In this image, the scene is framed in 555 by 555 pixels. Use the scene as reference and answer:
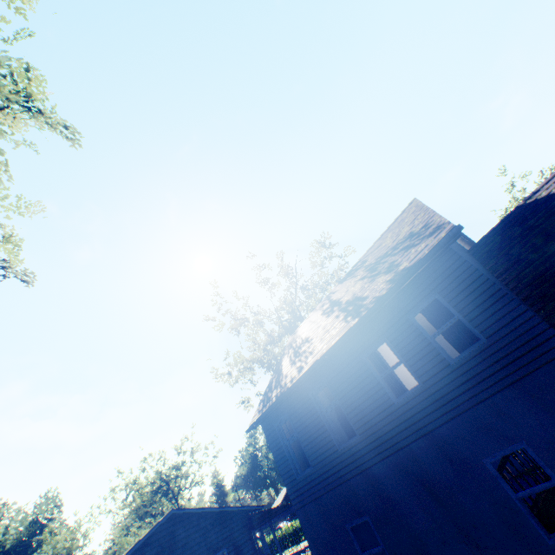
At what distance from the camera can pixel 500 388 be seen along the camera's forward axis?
6.42 meters

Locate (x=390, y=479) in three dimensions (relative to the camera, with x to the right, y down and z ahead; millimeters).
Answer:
(3255, 5823, 7980)

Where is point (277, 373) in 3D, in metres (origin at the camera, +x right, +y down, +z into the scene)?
(0.02, 4.95, 14.33)

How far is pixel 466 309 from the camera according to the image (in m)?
7.06

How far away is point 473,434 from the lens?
263 inches

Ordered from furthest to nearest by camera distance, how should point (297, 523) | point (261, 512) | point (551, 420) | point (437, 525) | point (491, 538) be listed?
point (297, 523)
point (261, 512)
point (437, 525)
point (491, 538)
point (551, 420)

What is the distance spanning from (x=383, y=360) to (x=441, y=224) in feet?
14.7

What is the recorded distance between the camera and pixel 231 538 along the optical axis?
18391mm

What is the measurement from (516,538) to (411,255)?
271 inches

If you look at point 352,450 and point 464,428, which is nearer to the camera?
point 464,428

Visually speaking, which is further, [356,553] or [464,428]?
[356,553]

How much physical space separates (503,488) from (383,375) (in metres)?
3.38

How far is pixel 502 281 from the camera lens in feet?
28.0

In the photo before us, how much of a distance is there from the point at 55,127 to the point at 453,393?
14.4 m

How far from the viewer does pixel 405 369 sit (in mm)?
11898

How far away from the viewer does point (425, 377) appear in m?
7.60

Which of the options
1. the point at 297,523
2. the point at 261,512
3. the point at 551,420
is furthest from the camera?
the point at 297,523

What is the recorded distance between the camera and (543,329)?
601 cm

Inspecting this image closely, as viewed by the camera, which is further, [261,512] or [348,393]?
[261,512]

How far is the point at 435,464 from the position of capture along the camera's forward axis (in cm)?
721

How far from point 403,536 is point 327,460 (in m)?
2.74

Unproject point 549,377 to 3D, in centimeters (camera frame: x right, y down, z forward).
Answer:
(574, 212, 586)

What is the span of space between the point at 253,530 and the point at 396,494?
17716 mm
